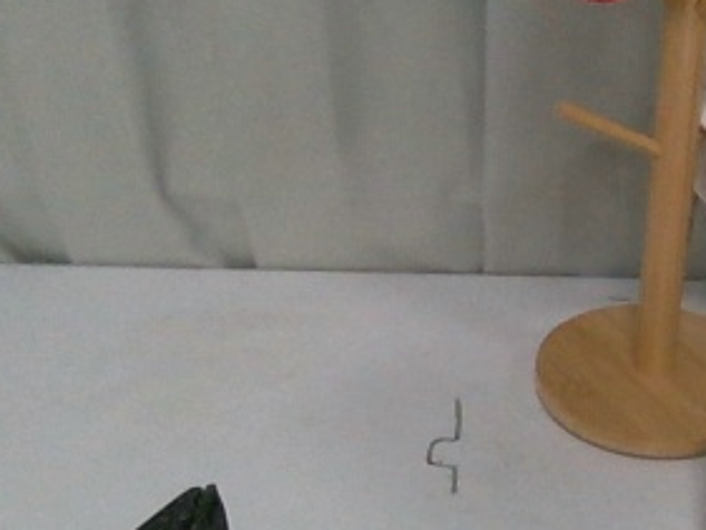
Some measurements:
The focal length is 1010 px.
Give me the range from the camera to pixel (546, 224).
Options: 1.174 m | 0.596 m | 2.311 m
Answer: 0.596 m
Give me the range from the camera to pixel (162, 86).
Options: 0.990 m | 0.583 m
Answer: 0.583 m
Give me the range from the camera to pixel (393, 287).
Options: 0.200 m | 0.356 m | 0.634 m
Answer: 0.634 m
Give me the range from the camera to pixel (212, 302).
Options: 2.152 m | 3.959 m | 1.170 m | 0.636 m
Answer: 0.636 m
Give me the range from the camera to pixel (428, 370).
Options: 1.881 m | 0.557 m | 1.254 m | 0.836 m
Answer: 0.557 m
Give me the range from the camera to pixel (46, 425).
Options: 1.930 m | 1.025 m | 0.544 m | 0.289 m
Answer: 0.544 m
